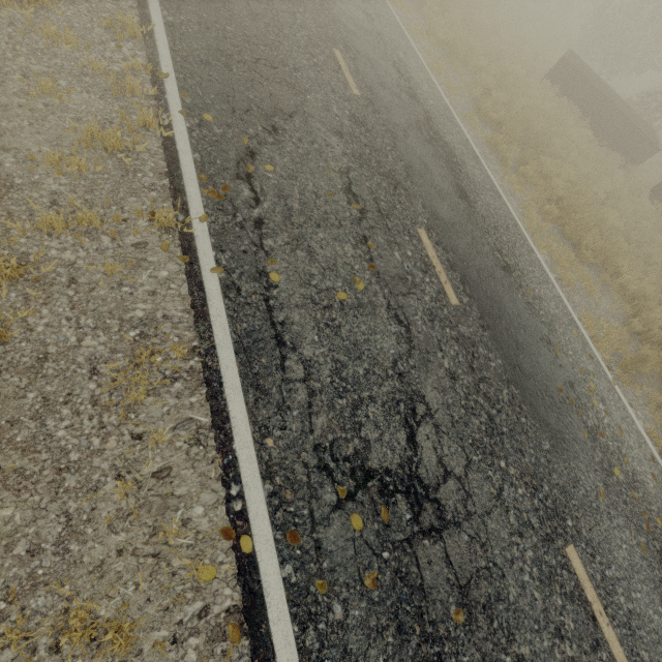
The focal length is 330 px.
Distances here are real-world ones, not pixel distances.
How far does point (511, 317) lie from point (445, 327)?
67.8 inches

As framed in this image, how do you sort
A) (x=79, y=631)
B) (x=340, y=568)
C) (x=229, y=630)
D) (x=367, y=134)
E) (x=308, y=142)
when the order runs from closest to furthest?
1. (x=79, y=631)
2. (x=229, y=630)
3. (x=340, y=568)
4. (x=308, y=142)
5. (x=367, y=134)

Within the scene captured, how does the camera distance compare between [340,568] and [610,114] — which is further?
[610,114]

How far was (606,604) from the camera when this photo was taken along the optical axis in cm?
405

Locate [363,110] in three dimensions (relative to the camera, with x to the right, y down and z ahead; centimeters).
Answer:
(66, -449, 673)

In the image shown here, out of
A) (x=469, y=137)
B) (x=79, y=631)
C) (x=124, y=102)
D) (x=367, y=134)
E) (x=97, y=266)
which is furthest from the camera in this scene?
(x=469, y=137)

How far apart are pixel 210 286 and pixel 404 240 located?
3248mm

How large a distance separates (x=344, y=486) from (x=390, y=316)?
228 cm

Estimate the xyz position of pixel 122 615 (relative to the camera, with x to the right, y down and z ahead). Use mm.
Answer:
(-1567, 2142, 2488)

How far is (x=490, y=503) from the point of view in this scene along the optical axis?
3980 millimetres

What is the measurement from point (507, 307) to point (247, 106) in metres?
5.55

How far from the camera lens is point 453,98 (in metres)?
9.95

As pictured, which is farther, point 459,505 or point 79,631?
point 459,505

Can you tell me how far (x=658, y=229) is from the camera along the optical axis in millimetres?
12055

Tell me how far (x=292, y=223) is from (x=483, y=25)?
1589 cm

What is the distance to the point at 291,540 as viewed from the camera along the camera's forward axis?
9.85ft

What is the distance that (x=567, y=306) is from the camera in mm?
7098

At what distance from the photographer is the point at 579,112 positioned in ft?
48.6

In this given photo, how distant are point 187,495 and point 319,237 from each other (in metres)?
3.49

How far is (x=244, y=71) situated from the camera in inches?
223

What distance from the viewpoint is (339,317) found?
4266mm

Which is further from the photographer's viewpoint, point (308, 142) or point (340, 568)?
point (308, 142)

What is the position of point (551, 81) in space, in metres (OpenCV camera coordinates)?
(9.77, -11.05, 14.64)
